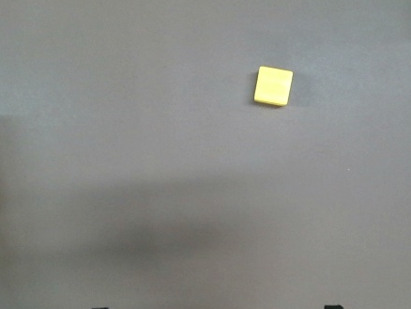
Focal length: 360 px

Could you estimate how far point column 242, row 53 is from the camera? approximately 57.8 centimetres
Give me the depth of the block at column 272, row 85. approximately 53.4 centimetres
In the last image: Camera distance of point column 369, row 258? approximately 57.9 centimetres
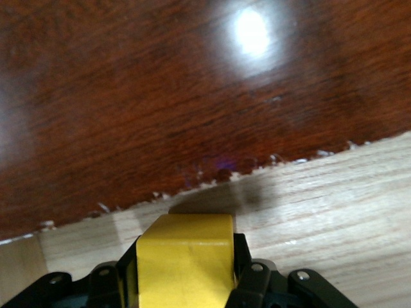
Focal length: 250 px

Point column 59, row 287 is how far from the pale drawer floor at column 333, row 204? approximately 15.6 centimetres
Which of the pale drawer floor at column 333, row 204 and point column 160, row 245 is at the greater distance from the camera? the pale drawer floor at column 333, row 204
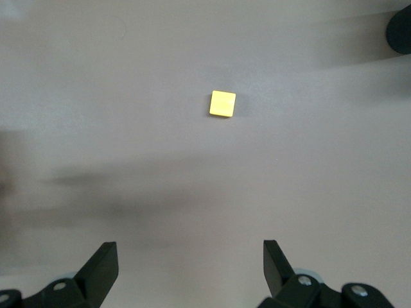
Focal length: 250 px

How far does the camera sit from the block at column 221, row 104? approximately 52.7 centimetres
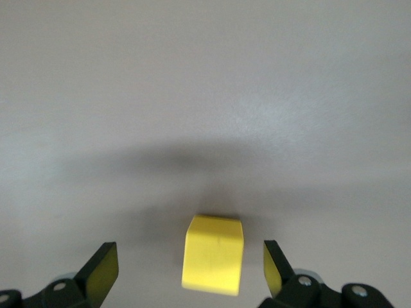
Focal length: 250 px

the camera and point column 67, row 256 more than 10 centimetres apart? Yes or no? yes
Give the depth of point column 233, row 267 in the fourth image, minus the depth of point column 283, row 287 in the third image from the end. 10.5 centimetres
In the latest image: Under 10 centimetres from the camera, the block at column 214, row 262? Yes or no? no
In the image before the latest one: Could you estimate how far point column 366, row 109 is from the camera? approximately 55.9 centimetres
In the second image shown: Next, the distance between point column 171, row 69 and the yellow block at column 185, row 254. approximately 8.9 centimetres
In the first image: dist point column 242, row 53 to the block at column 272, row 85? approximately 8.3 centimetres
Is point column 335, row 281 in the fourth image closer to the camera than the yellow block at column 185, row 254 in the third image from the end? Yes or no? no
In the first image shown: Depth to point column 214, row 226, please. approximately 61.0 centimetres
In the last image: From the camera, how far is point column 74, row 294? approximately 9.8 centimetres
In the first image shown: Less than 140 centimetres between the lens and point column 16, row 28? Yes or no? yes
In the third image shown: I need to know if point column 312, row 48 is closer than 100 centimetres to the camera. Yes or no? yes
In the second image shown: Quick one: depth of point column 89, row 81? approximately 8.9 centimetres
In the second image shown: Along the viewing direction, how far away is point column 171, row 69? approximately 8.4 centimetres
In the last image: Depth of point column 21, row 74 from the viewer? approximately 26.7 centimetres
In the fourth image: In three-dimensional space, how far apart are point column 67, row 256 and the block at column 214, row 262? approximately 17.7 centimetres
